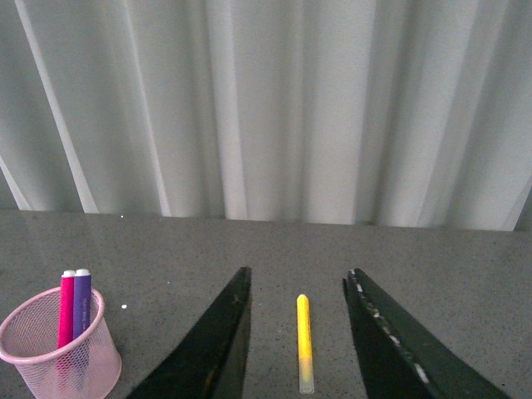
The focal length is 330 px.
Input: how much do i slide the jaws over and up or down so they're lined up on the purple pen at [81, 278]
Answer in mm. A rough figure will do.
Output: left: 194 millimeters and down: 162 millimeters
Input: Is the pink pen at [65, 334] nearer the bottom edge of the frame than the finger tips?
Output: yes
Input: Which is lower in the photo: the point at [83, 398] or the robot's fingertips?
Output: the point at [83, 398]
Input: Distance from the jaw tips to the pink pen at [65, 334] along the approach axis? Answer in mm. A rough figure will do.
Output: 132 millimeters
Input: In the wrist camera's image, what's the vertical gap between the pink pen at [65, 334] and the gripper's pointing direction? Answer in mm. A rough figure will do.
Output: down: 196 millimeters
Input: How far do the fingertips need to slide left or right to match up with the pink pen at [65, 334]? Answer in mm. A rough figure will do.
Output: left: 200 millimeters
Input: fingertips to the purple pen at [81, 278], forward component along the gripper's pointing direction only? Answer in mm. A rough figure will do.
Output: 172 millimeters
